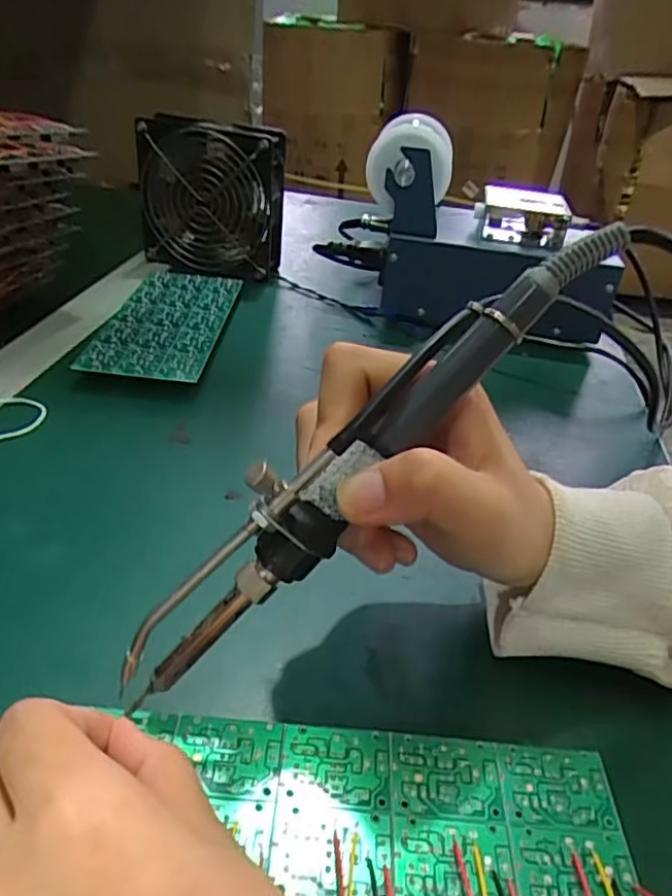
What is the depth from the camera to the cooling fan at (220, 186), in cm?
54.5
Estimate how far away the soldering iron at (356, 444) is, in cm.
19.1
